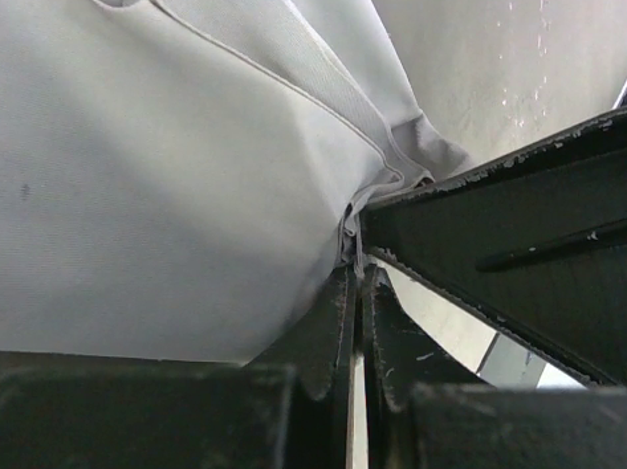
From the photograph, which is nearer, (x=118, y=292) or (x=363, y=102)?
(x=118, y=292)

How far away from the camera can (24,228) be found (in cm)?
8.2

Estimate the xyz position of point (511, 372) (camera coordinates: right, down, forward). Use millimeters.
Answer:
(124, 87, 320)

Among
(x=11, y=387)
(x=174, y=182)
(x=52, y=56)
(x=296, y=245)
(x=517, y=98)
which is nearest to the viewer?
(x=11, y=387)

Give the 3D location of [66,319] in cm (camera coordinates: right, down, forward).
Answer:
(-4.2, 1.4, 9.2)

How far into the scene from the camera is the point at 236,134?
0.10 m

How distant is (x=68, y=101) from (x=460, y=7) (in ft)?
0.45

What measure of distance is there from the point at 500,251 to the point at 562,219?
0.02 m

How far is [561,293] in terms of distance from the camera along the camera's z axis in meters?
0.11

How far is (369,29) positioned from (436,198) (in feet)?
0.15

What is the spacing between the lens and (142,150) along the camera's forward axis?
9.2cm

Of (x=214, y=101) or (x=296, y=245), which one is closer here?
(x=214, y=101)

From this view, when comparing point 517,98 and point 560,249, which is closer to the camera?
point 560,249

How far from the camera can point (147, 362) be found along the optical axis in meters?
0.11

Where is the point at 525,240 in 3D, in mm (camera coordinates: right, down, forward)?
(50, 1, 119)

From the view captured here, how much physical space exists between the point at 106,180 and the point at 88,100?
1.4cm

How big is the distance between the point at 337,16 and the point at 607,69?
32.2cm

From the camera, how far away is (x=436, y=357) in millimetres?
84

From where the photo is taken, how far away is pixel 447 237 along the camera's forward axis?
0.13m

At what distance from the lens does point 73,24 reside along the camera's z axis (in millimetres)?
78

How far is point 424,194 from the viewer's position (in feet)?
0.43

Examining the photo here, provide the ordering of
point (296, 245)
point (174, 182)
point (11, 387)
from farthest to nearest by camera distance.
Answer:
point (296, 245) > point (174, 182) > point (11, 387)

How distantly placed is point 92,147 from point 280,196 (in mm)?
43
